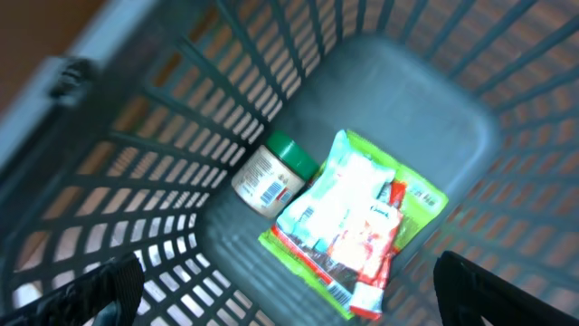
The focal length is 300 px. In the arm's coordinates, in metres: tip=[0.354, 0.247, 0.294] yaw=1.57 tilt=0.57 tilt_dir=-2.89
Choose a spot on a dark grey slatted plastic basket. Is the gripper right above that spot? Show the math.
Dark grey slatted plastic basket: pixel (89, 179)
Going straight down, the gripper lands at: (321, 216)
Gap right in the image ≈ -0.125 m
Gap up in the image ≈ 0.030 m
Image right, in the arm's axes = (cos(yaw), sin(yaw)) = (cos(1.57), sin(1.57)) = (0.001, 1.000)
Image up, in the arm's axes = (-sin(yaw), cos(yaw)) = (-1.000, 0.001)
Move = gap right × image right + gap up × image up = -0.125 × (0.001, 1.000) + 0.030 × (-1.000, 0.001) = (-0.030, -0.125) m
New position = tip + move = (0.354, 0.247) + (-0.030, -0.125) = (0.324, 0.122) m
Length of the move = √((-0.030)² + (-0.125)²) = 0.129 m
Lined up (within 0.02 m)? 0.129 ≥ 0.02, so no
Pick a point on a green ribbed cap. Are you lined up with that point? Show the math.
Green ribbed cap: pixel (280, 144)
Going straight down, the gripper lands at: (321, 216)
Gap right in the image ≈ -0.043 m
Gap up in the image ≈ 0.075 m
Image right, in the arm's axes = (cos(yaw), sin(yaw)) = (cos(1.57), sin(1.57)) = (0.001, 1.000)
Image up, in the arm's axes = (-sin(yaw), cos(yaw)) = (-1.000, 0.001)
Move = gap right × image right + gap up × image up = -0.043 × (0.001, 1.000) + 0.075 × (-1.000, 0.001) = (-0.075, -0.043) m
New position = tip + move = (0.354, 0.247) + (-0.075, -0.043) = (0.279, 0.204) m
Length of the move = √((-0.075)² + (-0.043)²) = 0.086 m
Lined up (within 0.02 m)? 0.086 ≥ 0.02, so no
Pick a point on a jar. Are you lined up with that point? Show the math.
Jar: pixel (280, 167)
Going straight down, the gripper lands at: (321, 216)
Gap right in the image ≈ -0.042 m
Gap up in the image ≈ 0.051 m
Image right, in the arm's axes = (cos(yaw), sin(yaw)) = (cos(1.57), sin(1.57)) = (0.001, 1.000)
Image up, in the arm's axes = (-sin(yaw), cos(yaw)) = (-1.000, 0.001)
Move = gap right × image right + gap up × image up = -0.042 × (0.001, 1.000) + 0.051 × (-1.000, 0.001) = (-0.051, -0.042) m
New position = tip + move = (0.354, 0.247) + (-0.051, -0.042) = (0.303, 0.205) m
Length of the move = √((-0.051)² + (-0.042)²) = 0.066 m
Lined up (within 0.02 m)? 0.066 ≥ 0.02, so no
